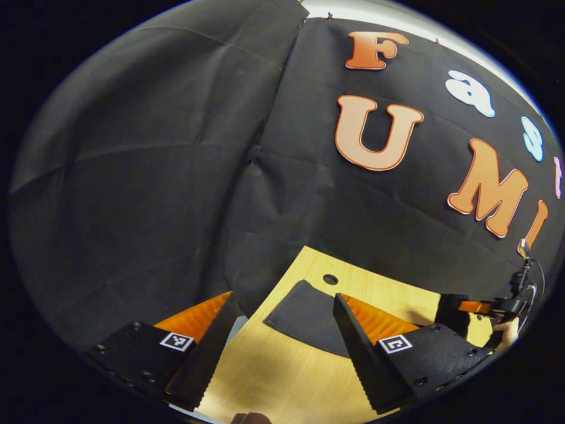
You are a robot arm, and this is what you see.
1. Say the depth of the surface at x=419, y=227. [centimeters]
55.9 centimeters
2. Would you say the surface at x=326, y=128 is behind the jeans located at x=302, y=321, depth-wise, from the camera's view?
yes
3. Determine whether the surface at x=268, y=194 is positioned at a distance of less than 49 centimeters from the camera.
no
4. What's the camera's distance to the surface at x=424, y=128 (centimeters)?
44.9 centimeters
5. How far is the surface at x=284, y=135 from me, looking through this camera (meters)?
0.669 meters
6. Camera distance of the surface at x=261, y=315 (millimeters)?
383 millimeters
